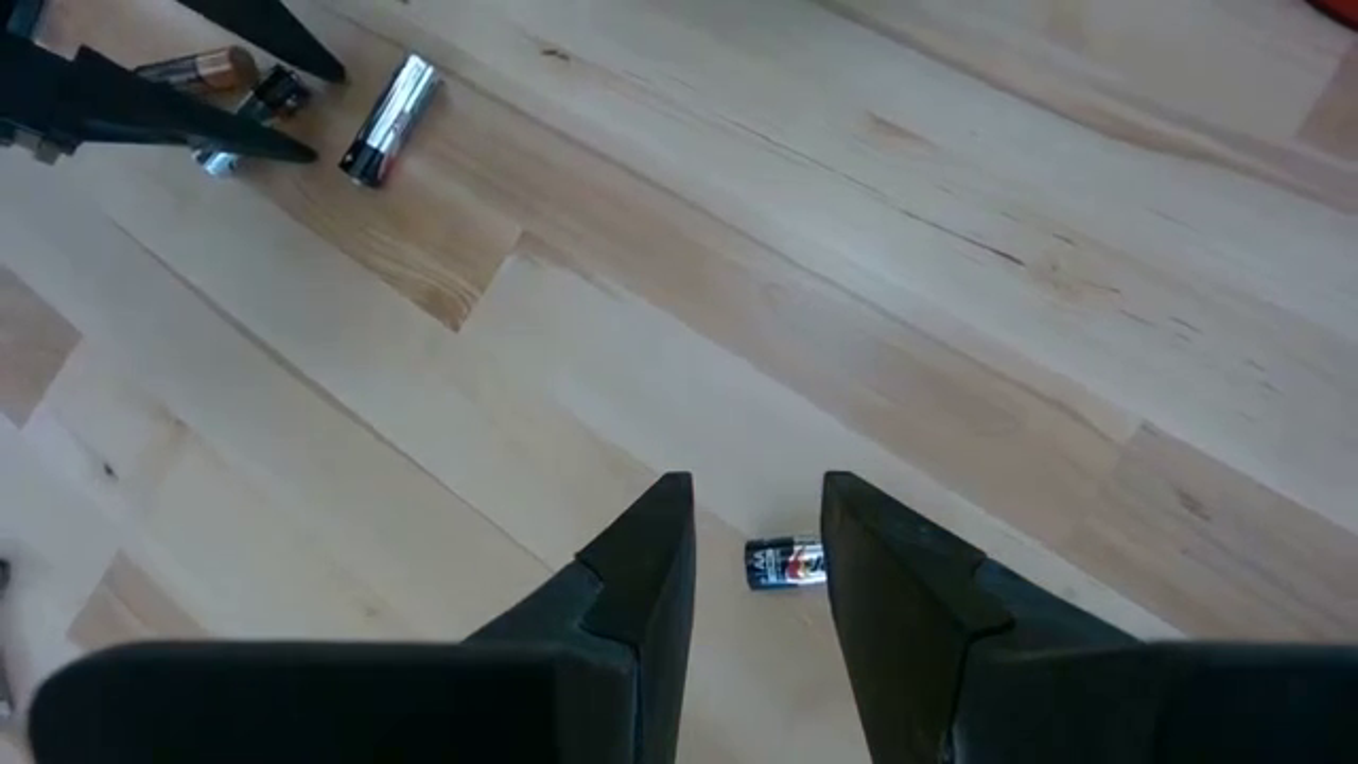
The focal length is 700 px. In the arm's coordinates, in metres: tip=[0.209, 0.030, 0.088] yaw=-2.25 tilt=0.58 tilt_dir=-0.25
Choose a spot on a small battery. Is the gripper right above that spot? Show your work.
Small battery: at (786, 561)
Where the gripper would land: (812, 507)
Offset right in the image ≈ -0.006 m
Offset up in the image ≈ -0.014 m
Image right, in the arm's axes = (cos(yaw), sin(yaw)) = (cos(-2.25), sin(-2.25)) = (-0.628, -0.778)
Image up, in the arm's axes = (-sin(yaw), cos(yaw)) = (0.778, -0.628)
Move = offset right × image right + offset up × image up = -0.006 × (-0.628, -0.778) + (-0.014) × (0.778, -0.628) = (-0.007, 0.013) m
Goal = tip + move = (0.209, 0.030) + (-0.007, 0.013) = (0.202, 0.043) m
Length of the move = √((-0.007)² + 0.013²) = 0.015 m
Lined up (within 0.02 m)? 0.015 < 0.02, so yes
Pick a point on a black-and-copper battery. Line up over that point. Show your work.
Black-and-copper battery: at (408, 94)
Where the gripper would land: (812, 507)
Offset right in the image ≈ -0.137 m
Offset up in the image ≈ 0.145 m
Image right, in the arm's axes = (cos(yaw), sin(yaw)) = (cos(-2.25), sin(-2.25)) = (-0.628, -0.778)
Image up, in the arm's axes = (-sin(yaw), cos(yaw)) = (0.778, -0.628)
Move = offset right × image right + offset up × image up = -0.137 × (-0.628, -0.778) + 0.145 × (0.778, -0.628) = (0.199, 0.016) m
Goal = tip + move = (0.209, 0.030) + (0.199, 0.016) = (0.408, 0.046) m
Length of the move = √(0.199² + 0.016²) = 0.200 m
Lined up to begin with (within 0.02 m)? 0.200 ≥ 0.02, so no
